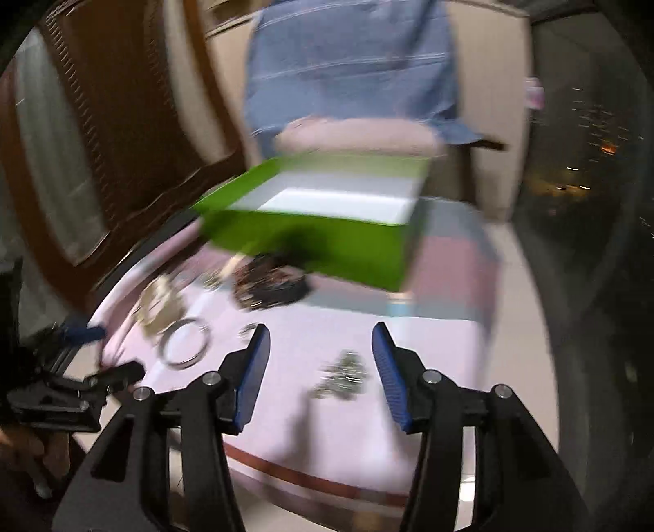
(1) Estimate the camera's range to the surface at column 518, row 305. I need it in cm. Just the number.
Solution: 68.0
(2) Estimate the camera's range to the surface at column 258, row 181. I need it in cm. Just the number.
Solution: 40.7
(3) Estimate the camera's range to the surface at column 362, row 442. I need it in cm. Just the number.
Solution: 13.4
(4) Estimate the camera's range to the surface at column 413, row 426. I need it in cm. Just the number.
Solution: 6.2
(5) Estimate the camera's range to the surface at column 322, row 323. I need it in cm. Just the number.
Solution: 21.9
